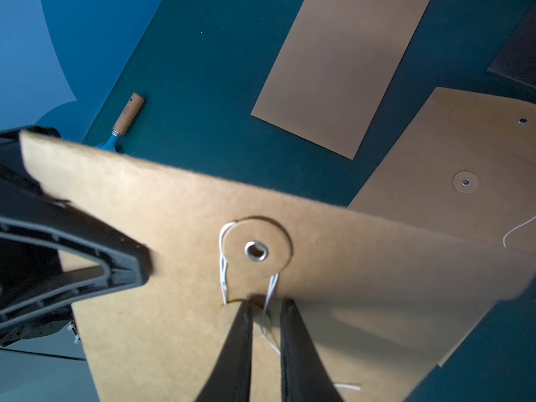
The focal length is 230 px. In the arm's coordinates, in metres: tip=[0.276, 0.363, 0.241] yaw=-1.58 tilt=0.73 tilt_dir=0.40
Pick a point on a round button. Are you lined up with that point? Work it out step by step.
Round button: at (257, 250)
Where the gripper would land if it went straight down: (264, 315)
Gap right in the picture ≈ 0.003 m
Gap up in the picture ≈ 0.025 m
Picture right, in the arm's axes = (cos(yaw), sin(yaw)) = (cos(-1.58), sin(-1.58)) = (-0.009, -1.000)
Picture up, in the arm's axes = (-sin(yaw), cos(yaw)) = (1.000, -0.009)
Move = gap right · picture right + gap up · picture up = 0.003 · (-0.009, -1.000) + 0.025 · (1.000, -0.009) = (0.025, -0.003) m
Target = tip + move = (0.276, 0.363) + (0.025, -0.003) = (0.301, 0.360) m
Length of the move = √(0.025² + (-0.003)²) = 0.025 m
Lined up (within 0.02 m)? 0.025 ≥ 0.02, so no
